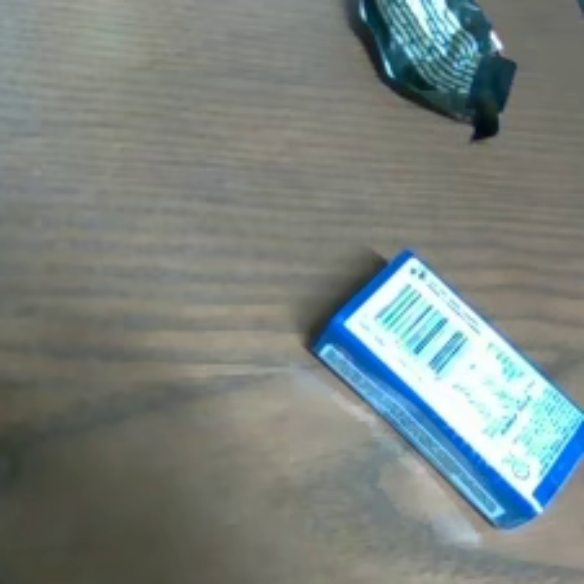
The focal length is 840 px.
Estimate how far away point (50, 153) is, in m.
0.238
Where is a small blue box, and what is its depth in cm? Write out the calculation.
Location: (419, 355)
Endpoints: (357, 295), (559, 488)
Size in the image = √((559 - 357)² + (488 - 295)²) = 279 px
Physical size ≈ 7.5 cm
Depth = focal length × physical size / size in the image = 840 × 7.5 / 279 = 22.6 cm
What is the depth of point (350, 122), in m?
0.281
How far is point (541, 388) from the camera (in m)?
0.236
